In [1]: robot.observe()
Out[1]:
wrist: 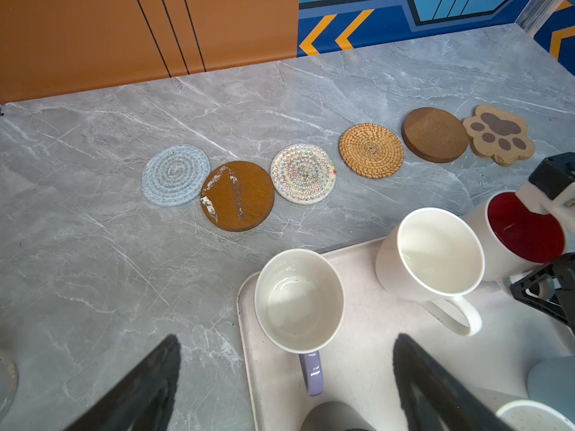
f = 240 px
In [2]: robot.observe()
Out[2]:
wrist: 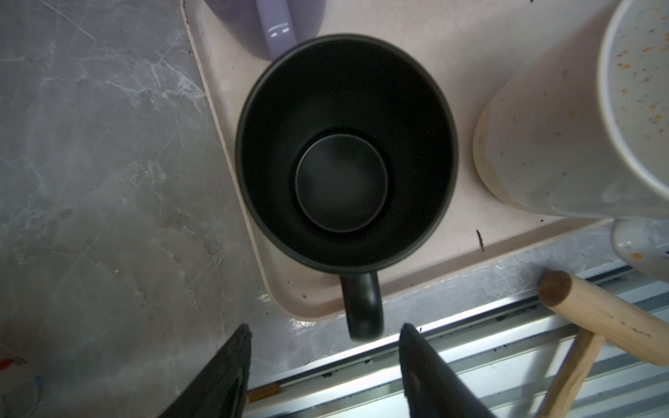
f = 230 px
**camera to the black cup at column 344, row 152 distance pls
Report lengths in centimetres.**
17.0 cm

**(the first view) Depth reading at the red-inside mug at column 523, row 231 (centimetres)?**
29.5 cm

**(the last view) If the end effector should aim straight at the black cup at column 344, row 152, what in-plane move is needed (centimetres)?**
right 1.5 cm, up 4.3 cm

